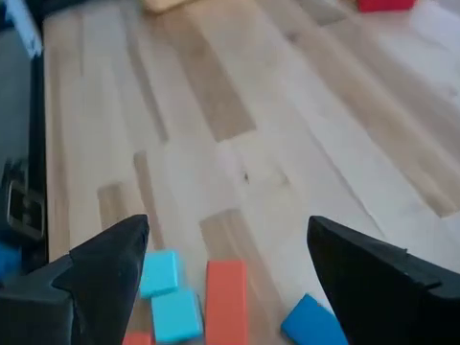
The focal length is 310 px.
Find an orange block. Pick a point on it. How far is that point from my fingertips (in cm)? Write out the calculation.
Where the fingertips would meet: at (228, 227), depth ≈ 10.9 cm
Orange block: at (225, 290), depth ≈ 22.4 cm
Ahead = object depth - fingertip depth = 22.4 - 10.9 = 11.5 cm
Right of the fingertips ≈ 0.9 cm
Down from the fingertips ≈ 6.6 cm
Total distance = √(ahead² + right² + down²) = √(11.5² + 0.9² + 6.6²) = 13.3 cm
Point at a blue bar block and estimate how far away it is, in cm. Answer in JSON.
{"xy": [310, 325], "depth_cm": 20.4}
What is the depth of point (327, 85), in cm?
33.5
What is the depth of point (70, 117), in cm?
39.5
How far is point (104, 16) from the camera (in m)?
0.522
